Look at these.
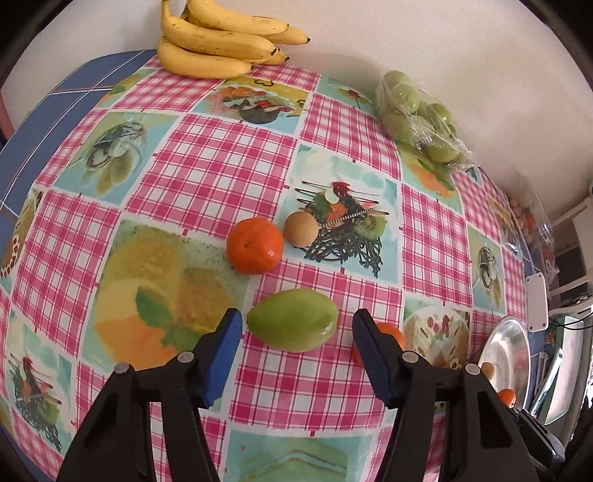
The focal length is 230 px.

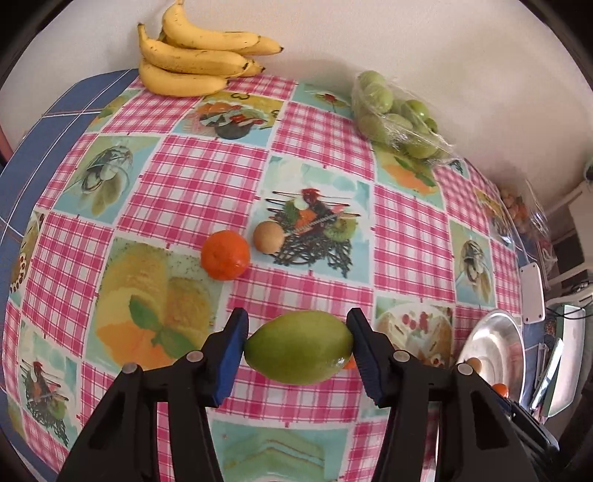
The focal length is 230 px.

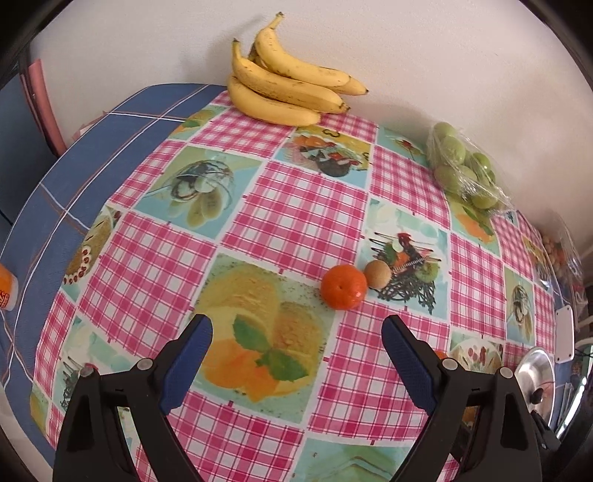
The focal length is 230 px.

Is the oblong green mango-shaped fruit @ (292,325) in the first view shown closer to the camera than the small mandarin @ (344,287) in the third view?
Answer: yep
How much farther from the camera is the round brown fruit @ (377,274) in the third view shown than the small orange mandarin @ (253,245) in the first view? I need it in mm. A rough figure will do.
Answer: 53 mm
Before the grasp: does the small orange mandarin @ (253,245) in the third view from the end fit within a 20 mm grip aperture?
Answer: nope
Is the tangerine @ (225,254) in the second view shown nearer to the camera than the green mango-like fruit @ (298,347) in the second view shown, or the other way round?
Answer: the green mango-like fruit
